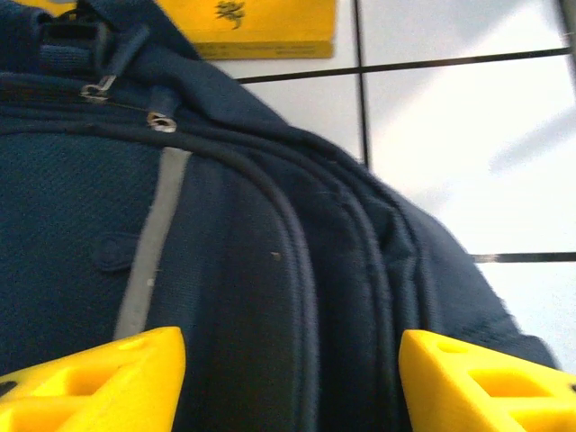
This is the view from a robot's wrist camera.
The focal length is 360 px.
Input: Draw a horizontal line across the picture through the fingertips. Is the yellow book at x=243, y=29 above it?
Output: yes
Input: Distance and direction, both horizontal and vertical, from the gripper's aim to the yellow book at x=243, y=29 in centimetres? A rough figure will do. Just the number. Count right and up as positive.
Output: (-2, +8)
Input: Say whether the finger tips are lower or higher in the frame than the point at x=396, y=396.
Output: higher
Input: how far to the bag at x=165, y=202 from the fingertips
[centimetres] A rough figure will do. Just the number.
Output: 6
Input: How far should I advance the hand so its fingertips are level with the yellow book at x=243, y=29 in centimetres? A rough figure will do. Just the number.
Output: 14
